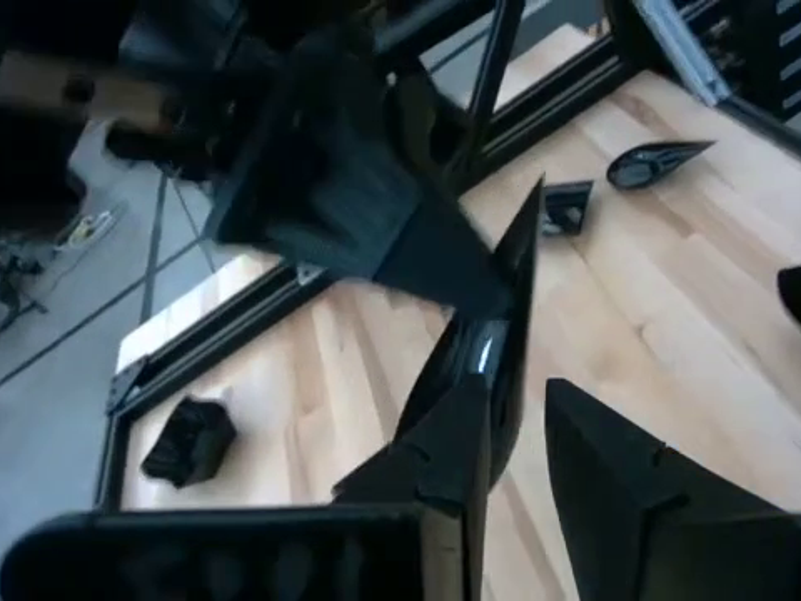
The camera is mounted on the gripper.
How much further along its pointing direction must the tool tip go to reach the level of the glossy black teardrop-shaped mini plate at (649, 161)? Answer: ~0.398 m
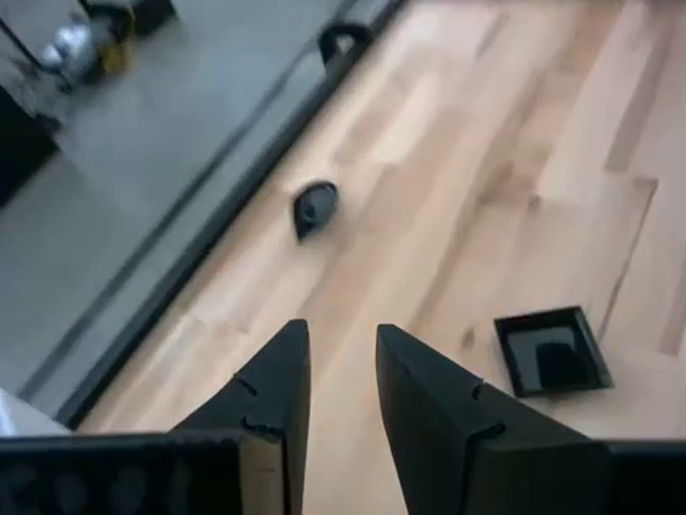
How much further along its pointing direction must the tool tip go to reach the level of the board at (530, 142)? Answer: ~0.369 m
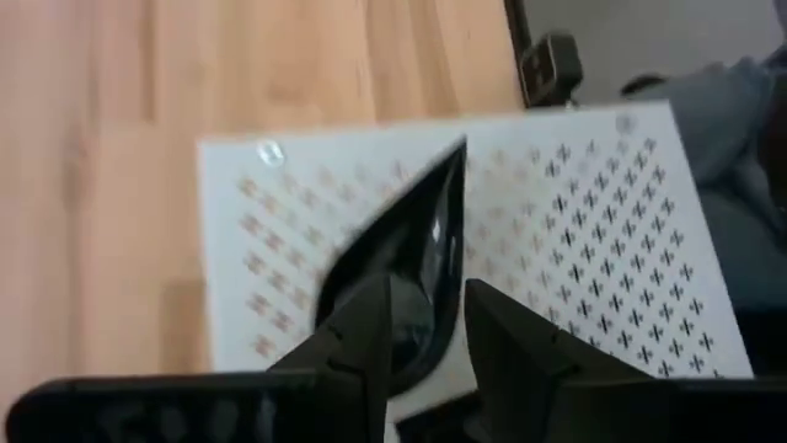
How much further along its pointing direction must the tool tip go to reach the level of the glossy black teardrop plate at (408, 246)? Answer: ~0.036 m
